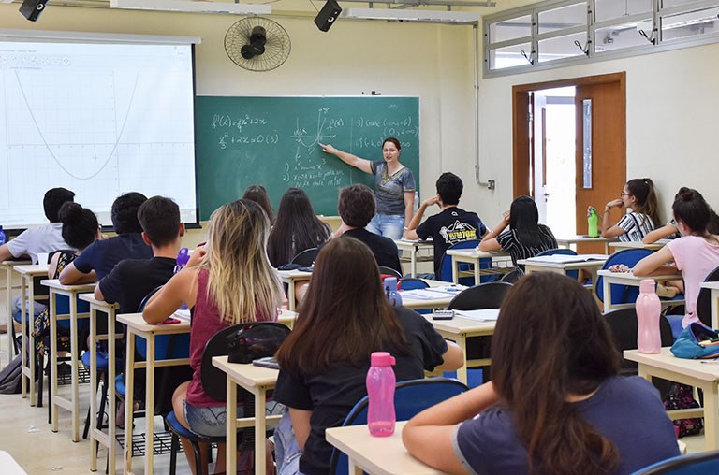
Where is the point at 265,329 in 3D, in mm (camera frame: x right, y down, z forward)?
(-322, 316, 3242)

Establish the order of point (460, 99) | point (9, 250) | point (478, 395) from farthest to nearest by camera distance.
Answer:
point (460, 99) → point (9, 250) → point (478, 395)

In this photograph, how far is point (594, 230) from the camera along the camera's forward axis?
825cm

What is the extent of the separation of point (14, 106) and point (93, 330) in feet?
13.8

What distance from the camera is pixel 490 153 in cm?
1002

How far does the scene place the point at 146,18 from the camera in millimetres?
8820

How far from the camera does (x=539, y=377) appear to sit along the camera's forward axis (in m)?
1.68

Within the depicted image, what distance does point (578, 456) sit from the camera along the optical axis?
1.65m

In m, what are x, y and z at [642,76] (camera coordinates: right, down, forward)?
(2.44, -1.39, 8.16)

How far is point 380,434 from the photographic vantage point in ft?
7.27

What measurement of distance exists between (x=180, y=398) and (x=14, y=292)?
558 centimetres

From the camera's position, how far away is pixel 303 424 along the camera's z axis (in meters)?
2.60

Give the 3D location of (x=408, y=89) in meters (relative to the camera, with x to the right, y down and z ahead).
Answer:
(0.52, -1.57, 9.99)

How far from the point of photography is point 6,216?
323 inches

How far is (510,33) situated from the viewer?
962cm

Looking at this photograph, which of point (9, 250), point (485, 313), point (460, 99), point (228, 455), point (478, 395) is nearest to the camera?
point (478, 395)

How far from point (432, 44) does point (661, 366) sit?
7.53 meters

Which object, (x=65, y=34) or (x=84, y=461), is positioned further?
(x=65, y=34)

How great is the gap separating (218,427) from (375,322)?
4.14 feet

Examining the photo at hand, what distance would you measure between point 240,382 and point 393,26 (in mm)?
7443

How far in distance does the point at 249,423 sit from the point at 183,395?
47cm

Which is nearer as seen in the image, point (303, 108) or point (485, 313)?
point (485, 313)
